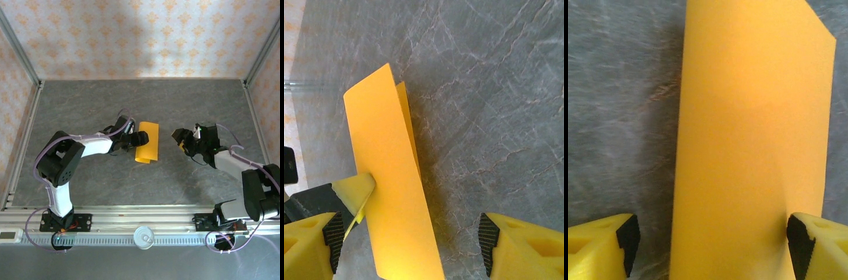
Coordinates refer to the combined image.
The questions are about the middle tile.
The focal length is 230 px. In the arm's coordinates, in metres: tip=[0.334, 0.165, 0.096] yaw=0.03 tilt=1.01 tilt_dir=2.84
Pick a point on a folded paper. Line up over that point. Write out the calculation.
Folded paper: pixel (385, 175)
Going straight down, the gripper lands at: (520, 183)
Error right in the picture ≈ -0.110 m
Error up in the picture ≈ -0.020 m, after correcting for the viewing angle (in raw pixels, the point is above the landing spot)
Picture right, in the arm's axes = (cos(yaw), sin(yaw)) = (cos(0.03), sin(0.03)) = (1.000, 0.030)
Picture up, in the arm's axes = (-sin(yaw), cos(yaw)) = (-0.030, 1.000)
Move = error right × picture right + error up × picture up = -0.110 × (1.000, 0.030) + (-0.020) × (-0.030, 1.000) = (-0.109, -0.023) m
Target = tip + move = (0.334, 0.165) + (-0.109, -0.023) = (0.225, 0.142) m
Distance to move = √((-0.109)² + (-0.023)²) = 0.111 m
Lined up before moving (within 0.02 m)? 0.111 ≥ 0.02, so no
